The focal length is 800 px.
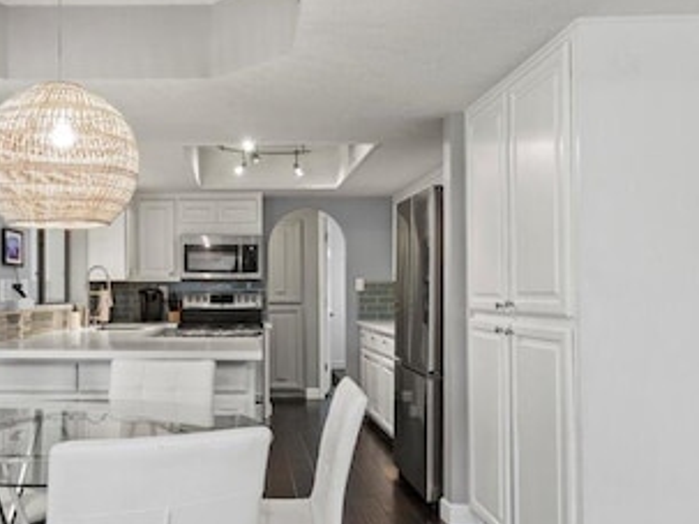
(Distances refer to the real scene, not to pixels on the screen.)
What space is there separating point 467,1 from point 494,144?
1.10 metres

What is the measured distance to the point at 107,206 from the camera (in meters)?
2.66

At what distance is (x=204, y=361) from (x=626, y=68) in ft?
6.27

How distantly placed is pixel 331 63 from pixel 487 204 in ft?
3.35

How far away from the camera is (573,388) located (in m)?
2.97

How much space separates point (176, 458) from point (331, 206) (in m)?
7.06

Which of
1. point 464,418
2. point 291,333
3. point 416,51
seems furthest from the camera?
point 291,333

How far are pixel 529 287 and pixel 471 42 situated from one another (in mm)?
965

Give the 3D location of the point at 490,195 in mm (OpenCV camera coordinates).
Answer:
(612, -291, 3851)

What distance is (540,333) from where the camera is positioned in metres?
3.25

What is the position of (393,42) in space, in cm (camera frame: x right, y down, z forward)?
(14, -80, 314)

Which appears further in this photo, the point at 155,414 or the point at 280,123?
the point at 280,123

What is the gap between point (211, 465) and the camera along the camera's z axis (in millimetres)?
1596

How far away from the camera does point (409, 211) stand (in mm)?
5123

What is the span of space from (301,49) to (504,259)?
4.13ft

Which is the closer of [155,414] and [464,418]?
[155,414]

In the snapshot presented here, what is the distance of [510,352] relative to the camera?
3555 mm

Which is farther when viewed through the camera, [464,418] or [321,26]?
[464,418]

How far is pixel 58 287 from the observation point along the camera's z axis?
6537 millimetres

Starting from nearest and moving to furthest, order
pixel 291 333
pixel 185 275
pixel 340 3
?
pixel 340 3 → pixel 185 275 → pixel 291 333

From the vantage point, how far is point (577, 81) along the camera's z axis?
301 centimetres

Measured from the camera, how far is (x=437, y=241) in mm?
4532

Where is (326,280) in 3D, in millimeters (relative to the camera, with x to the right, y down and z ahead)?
(-291, 221, 9297)
